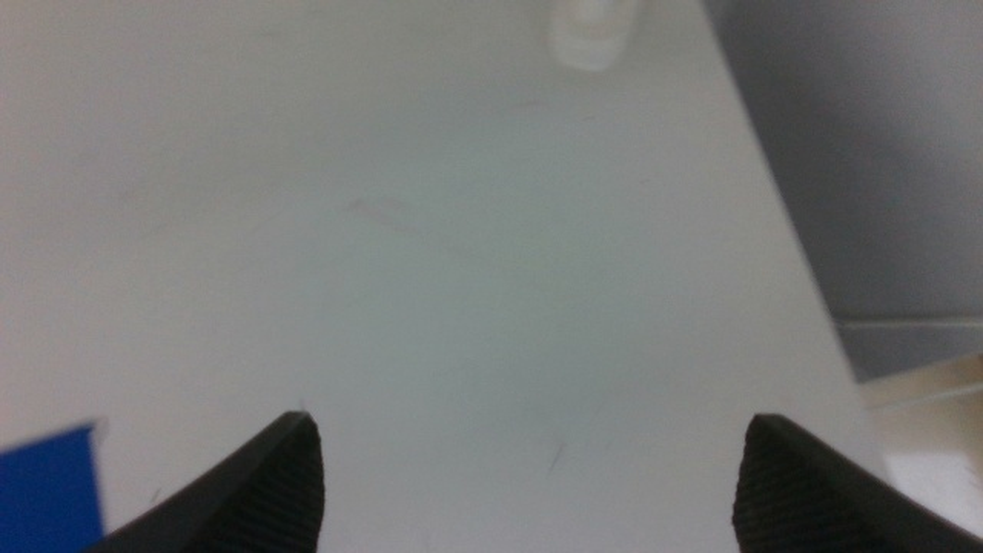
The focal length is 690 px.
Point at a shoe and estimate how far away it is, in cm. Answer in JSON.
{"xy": [592, 33], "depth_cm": 42.5}
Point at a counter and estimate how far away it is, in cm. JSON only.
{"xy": [463, 231], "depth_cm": 40.8}
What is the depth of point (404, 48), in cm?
44.8
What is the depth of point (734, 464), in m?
0.357
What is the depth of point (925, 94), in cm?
47.4
